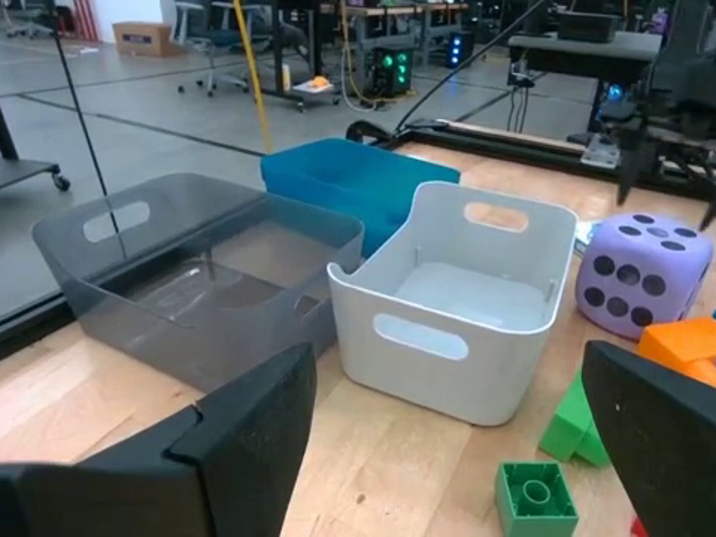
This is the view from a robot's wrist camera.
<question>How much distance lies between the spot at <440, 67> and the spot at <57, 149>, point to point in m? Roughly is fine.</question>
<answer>approximately 4.0 m</answer>
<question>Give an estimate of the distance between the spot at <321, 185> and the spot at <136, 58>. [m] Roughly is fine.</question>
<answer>approximately 6.0 m</answer>
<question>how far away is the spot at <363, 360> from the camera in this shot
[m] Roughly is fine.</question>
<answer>approximately 0.3 m</answer>
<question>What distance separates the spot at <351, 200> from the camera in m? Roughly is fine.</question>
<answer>approximately 0.4 m</answer>
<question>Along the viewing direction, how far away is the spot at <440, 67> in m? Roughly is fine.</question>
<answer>approximately 5.6 m</answer>
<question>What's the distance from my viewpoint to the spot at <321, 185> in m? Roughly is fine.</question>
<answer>approximately 0.5 m</answer>
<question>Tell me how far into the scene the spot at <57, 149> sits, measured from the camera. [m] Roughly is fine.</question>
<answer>approximately 3.3 m</answer>
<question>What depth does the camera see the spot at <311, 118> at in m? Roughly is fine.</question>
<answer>approximately 4.2 m</answer>
